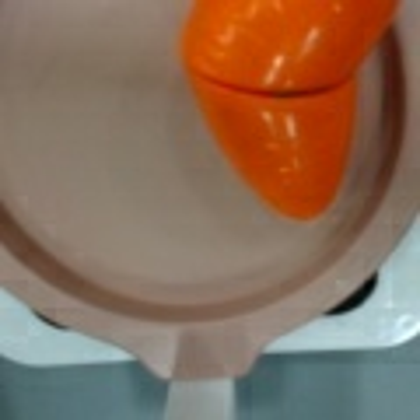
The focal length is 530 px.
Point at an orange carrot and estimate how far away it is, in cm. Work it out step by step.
Position in the image: (281, 113)
Endpoints: (182, 59), (356, 113)
Apparent span = sqrt((356 - 182)**2 + (113 - 59)**2) = 182 px
Actual span ~ 3.7 cm
Distance = focal length * actual span / apparent span = 530 * 3.7 / 182 = 10.8 cm
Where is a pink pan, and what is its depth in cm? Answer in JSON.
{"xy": [106, 176], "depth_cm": 14.5}
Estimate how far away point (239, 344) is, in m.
0.156
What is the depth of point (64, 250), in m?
0.155
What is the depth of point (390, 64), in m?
0.124
